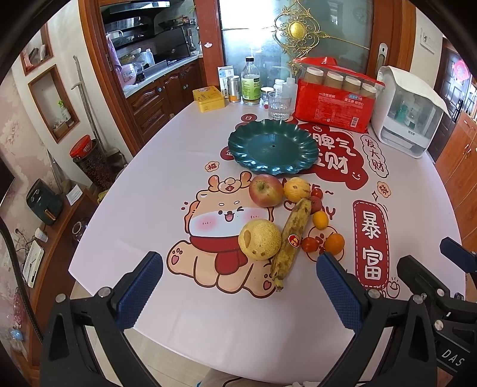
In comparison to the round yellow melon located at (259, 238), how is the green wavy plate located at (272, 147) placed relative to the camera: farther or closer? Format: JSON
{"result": "farther"}
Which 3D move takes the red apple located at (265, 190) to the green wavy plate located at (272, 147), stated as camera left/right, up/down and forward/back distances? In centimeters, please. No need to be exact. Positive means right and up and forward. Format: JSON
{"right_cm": 4, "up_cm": 13, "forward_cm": 14}
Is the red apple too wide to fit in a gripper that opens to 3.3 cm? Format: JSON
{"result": true}
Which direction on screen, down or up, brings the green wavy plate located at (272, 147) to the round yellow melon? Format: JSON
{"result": "down"}
